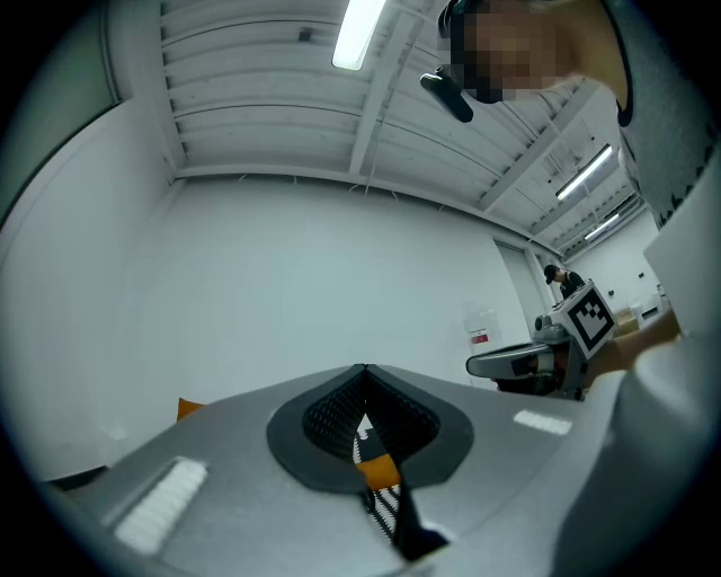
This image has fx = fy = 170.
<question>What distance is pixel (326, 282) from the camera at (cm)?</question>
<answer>114.7</answer>
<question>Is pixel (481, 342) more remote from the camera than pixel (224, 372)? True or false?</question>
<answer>True</answer>
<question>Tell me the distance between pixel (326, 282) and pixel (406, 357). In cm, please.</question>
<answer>74.5</answer>
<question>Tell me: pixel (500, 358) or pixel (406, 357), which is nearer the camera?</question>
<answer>pixel (500, 358)</answer>
